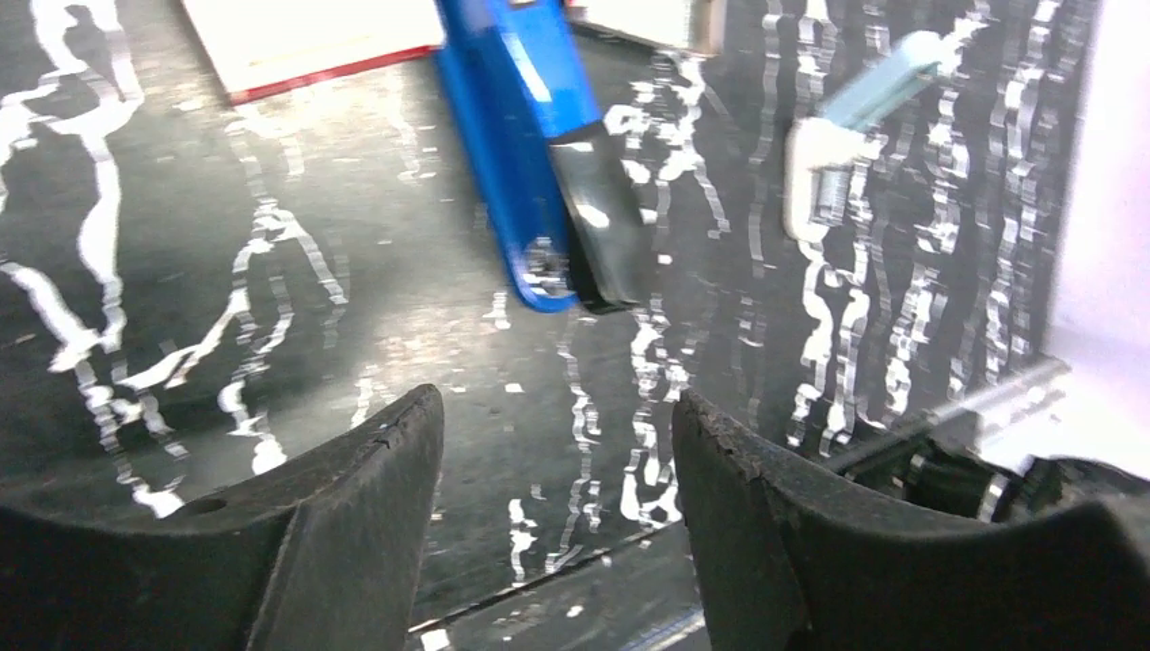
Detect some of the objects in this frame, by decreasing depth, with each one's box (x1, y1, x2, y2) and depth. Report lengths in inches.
- blue stapler: [437, 0, 654, 313]; 7.6 in
- small white box: [183, 0, 445, 104]; 6.6 in

